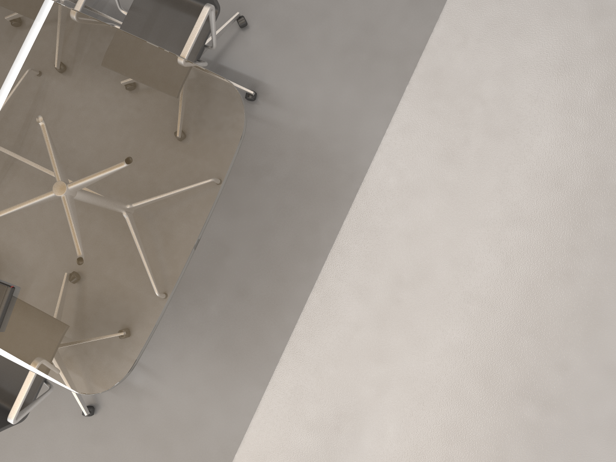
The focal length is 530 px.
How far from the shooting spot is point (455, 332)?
8.24ft

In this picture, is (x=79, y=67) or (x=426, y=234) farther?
(x=426, y=234)

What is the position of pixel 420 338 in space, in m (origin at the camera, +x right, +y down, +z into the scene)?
(0.53, 0.51, 2.53)

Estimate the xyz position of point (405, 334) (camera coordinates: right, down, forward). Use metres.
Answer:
(0.46, 0.49, 2.54)

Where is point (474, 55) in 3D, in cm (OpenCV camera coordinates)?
(82, -87, 264)

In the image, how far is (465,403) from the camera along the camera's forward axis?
247 cm

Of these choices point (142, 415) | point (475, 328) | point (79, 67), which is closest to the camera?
point (79, 67)

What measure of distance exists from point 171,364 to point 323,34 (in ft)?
6.11

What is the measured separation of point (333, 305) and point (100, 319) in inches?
42.8

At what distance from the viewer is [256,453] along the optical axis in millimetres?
2586

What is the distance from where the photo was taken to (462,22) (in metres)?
2.67

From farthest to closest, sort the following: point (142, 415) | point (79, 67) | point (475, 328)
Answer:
point (142, 415)
point (475, 328)
point (79, 67)

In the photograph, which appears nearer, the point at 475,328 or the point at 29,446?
the point at 475,328

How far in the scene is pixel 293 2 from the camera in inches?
111

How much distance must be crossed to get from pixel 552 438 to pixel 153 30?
102 inches

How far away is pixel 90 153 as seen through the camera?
2095mm

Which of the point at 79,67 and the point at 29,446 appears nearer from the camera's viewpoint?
the point at 79,67

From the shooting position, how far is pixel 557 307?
8.05 ft

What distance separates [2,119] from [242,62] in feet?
3.89

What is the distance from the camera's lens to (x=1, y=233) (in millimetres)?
2115

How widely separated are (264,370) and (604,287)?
1634mm

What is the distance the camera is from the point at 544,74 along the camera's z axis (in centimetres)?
258

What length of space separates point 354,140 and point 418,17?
71 centimetres
